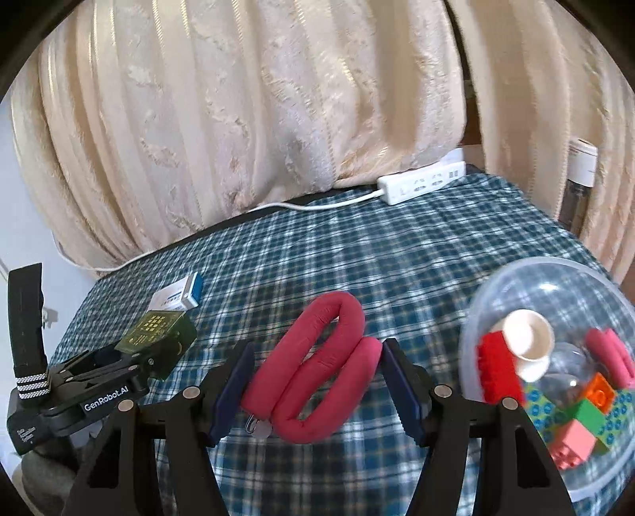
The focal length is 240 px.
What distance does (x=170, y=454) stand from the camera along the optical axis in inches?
1.69

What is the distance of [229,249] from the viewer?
1.367 ft

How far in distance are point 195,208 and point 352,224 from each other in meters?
0.375

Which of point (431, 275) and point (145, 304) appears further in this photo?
point (145, 304)

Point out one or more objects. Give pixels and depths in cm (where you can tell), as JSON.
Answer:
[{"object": "folded pink foam roll", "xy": [317, 369], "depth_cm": 10.1}, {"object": "bottle", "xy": [577, 178]}, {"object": "cream curtain", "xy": [277, 99], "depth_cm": 29.3}, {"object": "green box", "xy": [158, 329], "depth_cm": 18.3}, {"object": "clear plastic bowl", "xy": [516, 286]}, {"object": "white power strip", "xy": [420, 183], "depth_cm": 37.2}]

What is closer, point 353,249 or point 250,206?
point 353,249

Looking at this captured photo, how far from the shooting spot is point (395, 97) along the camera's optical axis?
1.095 ft

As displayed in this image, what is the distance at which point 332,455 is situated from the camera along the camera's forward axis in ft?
0.471

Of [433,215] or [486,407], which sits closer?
[486,407]

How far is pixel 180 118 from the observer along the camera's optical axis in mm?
353

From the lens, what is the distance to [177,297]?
1.031 feet

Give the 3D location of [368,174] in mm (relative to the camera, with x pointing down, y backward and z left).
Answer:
(-188, -405, -87)

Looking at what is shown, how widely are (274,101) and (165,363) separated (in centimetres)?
36.9

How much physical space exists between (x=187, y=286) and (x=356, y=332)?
30.4 centimetres

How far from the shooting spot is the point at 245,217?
19.92 inches

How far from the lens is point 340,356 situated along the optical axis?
0.106 meters

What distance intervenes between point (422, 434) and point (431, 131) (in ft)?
1.260

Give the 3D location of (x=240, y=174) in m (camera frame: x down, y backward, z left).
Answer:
(-0.215, -0.448, 0.161)
